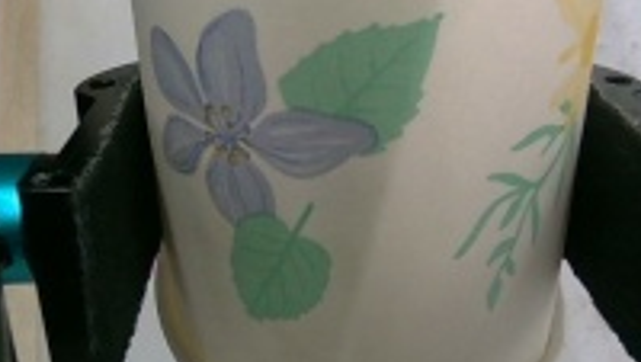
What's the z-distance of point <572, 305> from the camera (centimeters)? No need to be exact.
I'd estimate 18 cm.
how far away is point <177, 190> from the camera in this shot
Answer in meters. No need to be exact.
0.09 m, roughly.
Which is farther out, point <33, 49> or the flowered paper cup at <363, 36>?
Point <33, 49> is further away.
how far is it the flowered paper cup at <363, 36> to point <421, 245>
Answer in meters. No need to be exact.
The distance is about 0.03 m.
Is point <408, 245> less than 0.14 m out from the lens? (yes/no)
yes
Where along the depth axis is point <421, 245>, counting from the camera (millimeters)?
Somewhere near 82 mm.
